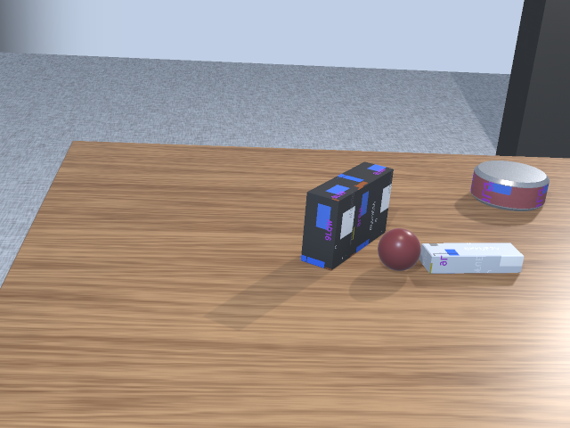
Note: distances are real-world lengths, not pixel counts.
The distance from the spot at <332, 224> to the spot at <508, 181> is 28.2 centimeters.
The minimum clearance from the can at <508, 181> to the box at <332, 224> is 16.1 centimeters.
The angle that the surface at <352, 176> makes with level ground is 0 degrees.
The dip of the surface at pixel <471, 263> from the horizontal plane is 90 degrees.
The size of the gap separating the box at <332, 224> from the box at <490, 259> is 5.4 centimeters.
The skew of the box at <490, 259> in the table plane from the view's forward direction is 78 degrees.
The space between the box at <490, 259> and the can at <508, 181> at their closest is 13.7 centimeters.
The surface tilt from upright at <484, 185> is 0 degrees.
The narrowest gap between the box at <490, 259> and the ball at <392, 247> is 0.8 centimeters.
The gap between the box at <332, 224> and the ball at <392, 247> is 2.5 centimeters.
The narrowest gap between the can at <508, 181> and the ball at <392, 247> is 20.1 centimeters.
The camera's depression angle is 22 degrees.
